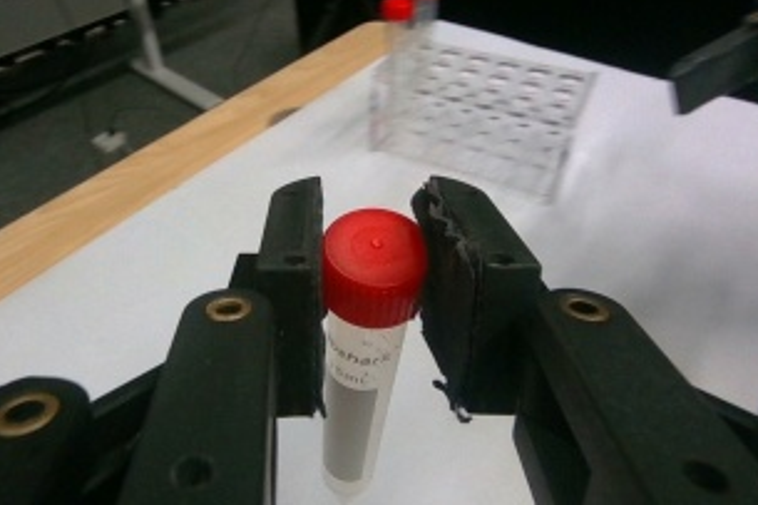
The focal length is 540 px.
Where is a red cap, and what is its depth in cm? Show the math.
Position in the image: (376, 262)
Opposite edges: (375, 210), (375, 327)
Size in pixels = 327 − 210 = 117 px
Actual size ≈ 2.2 cm
Distance = focal length × actual size ÷ size in pixels = 540 × 2.2 ÷ 117 = 10.2 cm
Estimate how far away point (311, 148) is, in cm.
47.6
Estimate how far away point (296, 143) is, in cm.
48.4
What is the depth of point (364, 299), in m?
0.091
